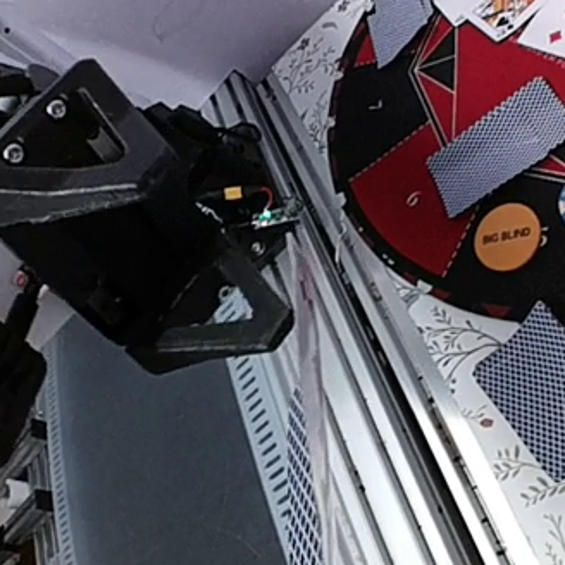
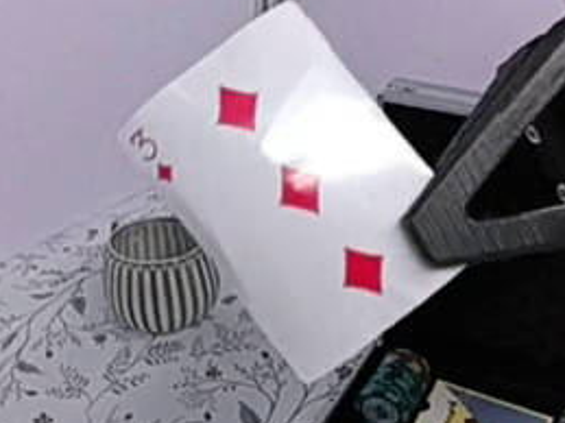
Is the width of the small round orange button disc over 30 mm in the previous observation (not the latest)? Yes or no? yes
